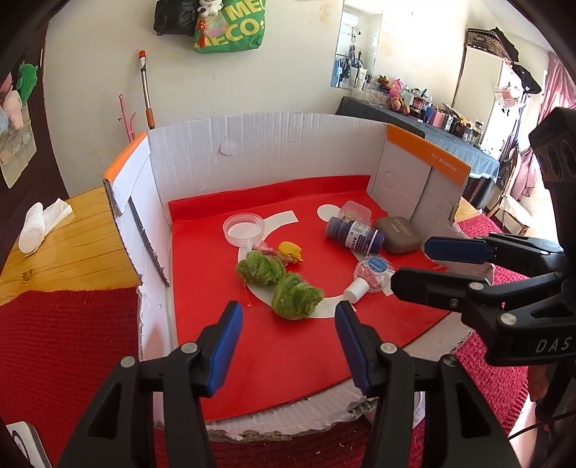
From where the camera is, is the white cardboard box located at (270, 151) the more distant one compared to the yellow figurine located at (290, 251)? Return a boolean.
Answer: true
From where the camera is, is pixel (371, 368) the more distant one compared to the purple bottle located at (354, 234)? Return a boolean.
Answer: false
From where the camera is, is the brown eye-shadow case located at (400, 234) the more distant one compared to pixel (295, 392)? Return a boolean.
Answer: true
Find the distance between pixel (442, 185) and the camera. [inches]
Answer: ~7.3 inches
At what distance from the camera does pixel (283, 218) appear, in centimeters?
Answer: ~24.2 centimeters
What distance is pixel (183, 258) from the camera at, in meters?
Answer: ~0.189 meters
